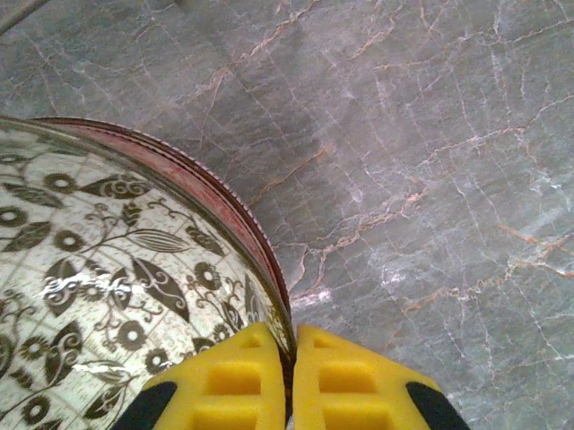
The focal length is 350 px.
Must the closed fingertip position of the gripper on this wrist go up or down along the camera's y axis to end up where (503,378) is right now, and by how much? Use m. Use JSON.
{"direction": "down", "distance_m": 0.048}

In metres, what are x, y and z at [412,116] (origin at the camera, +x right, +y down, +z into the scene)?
(0.050, -0.039, 0.144)

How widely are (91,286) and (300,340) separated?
0.09 meters

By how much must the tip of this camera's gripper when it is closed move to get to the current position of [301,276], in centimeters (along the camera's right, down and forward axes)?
(0.5, -0.6, 6.5)

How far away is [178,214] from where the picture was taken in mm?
122

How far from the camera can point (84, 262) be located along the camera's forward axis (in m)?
0.13

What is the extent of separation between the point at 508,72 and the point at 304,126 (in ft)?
0.28

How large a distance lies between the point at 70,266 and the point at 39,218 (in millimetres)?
21

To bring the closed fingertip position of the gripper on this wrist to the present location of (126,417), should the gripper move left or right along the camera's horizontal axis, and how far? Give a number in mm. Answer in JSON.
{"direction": "left", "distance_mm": 26}

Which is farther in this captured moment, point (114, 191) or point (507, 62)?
point (507, 62)

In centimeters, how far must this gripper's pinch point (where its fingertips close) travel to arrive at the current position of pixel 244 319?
3.5

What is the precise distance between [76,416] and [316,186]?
0.12 metres

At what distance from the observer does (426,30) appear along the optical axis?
137mm

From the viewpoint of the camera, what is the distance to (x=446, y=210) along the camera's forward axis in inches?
6.03

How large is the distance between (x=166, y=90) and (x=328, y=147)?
7.0cm

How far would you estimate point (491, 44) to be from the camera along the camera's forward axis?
5.46 inches

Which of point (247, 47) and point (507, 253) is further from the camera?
point (507, 253)

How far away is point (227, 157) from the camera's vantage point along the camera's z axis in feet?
0.48

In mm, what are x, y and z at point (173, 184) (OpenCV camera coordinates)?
(-26, -6, 77)

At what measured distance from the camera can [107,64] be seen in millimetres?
138

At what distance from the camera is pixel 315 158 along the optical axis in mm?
147

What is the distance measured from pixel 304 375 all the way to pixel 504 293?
0.14 metres

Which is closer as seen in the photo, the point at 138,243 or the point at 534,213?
the point at 138,243

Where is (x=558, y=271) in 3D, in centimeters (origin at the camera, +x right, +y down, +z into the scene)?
(12.4, 2.8, 16.1)

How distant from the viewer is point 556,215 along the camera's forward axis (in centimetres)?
15.5
